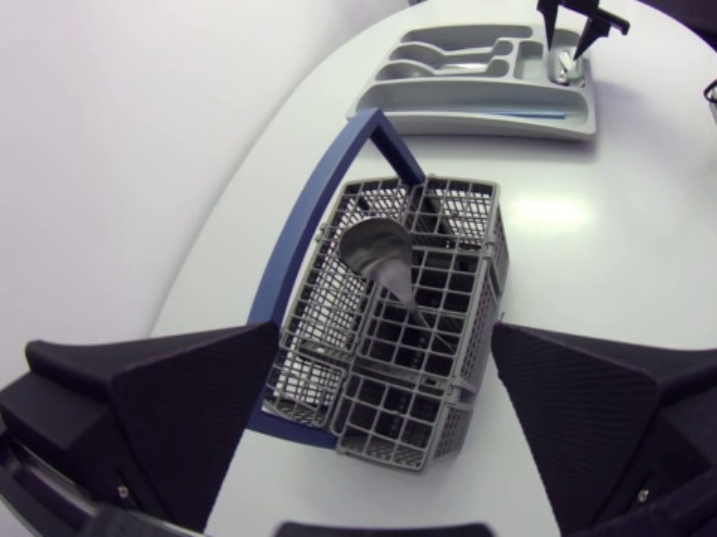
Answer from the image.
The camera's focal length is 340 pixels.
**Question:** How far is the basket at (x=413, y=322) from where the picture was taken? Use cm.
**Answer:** 23.1

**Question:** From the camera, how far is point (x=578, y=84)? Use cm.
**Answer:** 35.7

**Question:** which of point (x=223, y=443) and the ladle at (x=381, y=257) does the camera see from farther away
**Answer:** ladle at (x=381, y=257)

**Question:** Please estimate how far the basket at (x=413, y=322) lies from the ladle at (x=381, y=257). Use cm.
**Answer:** 6.1

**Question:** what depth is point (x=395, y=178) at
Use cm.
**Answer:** 28.4

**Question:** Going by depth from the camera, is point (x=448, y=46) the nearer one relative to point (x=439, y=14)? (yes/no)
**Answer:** yes

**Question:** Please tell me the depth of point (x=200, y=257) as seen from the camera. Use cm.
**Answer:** 60.3

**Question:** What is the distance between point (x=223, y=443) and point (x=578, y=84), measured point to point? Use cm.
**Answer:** 54.5

